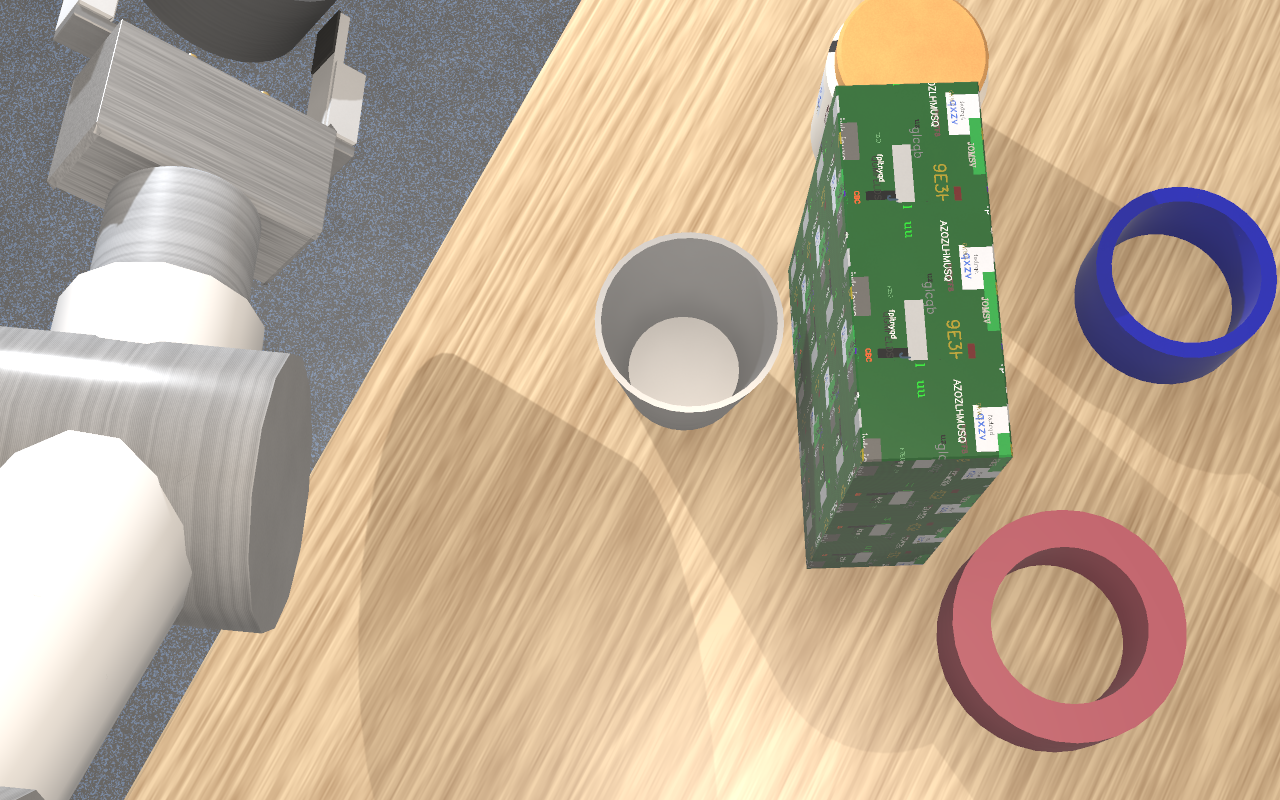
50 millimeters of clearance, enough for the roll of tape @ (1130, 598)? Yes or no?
No.
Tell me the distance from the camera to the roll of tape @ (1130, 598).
Approximately 932 millimeters.
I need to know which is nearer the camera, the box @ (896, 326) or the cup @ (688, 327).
The box.
